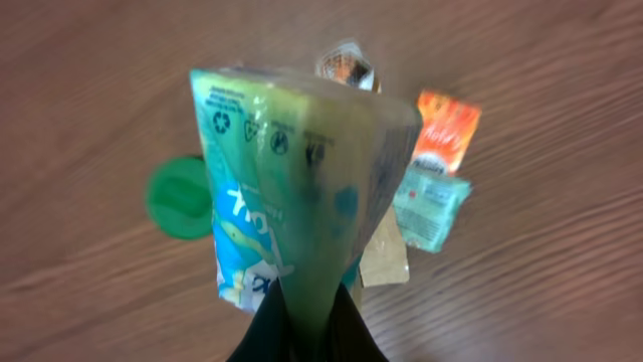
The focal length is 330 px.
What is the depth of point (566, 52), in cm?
28.9
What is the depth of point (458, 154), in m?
0.273
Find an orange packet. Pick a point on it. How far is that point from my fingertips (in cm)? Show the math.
Where the fingertips would meet: at (317, 299), depth: about 9.5 cm
Orange packet: at (449, 117), depth: about 26.7 cm
Ahead = object depth - fingertip depth = 26.7 - 9.5 = 17.2 cm
Right of the fingertips: about 10.8 cm
Down from the fingertips: about -8.6 cm
Straight-line distance = sqrt(ahead^2 + right^2 + down^2) = sqrt(17.2^2 + 10.8^2 + (-8.6)^2) = 22.1 cm
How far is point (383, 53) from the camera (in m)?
0.303
